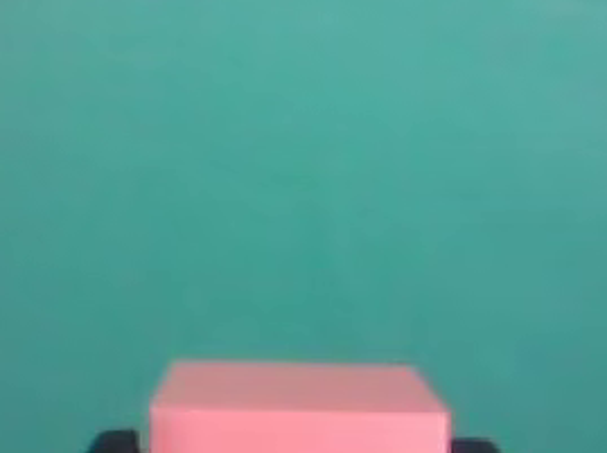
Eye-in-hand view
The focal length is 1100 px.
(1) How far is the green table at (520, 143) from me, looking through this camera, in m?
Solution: Around 0.290 metres.
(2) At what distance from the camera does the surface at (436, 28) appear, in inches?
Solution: Around 11.5 inches.
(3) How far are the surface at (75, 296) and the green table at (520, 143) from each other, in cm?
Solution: Around 12.4 centimetres.
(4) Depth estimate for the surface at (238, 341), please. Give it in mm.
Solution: Around 294 millimetres.
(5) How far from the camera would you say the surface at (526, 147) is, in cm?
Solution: Around 29.0 centimetres.
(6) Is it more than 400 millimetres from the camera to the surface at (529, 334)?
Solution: No.
